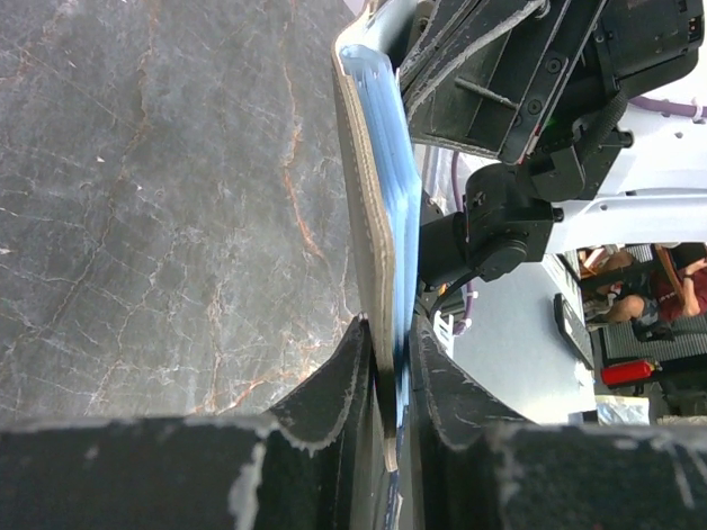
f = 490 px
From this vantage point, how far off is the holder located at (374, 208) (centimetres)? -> The camera is 9.9 cm from the holder located at (374, 208).
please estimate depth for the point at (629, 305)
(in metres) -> Around 3.282 m.
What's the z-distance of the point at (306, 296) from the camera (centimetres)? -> It's about 36.8 cm away.
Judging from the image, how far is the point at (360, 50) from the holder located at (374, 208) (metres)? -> Roughly 0.051 m.
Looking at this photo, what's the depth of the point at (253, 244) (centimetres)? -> The camera is 34.4 cm from the point at (253, 244).
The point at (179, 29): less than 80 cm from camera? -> yes
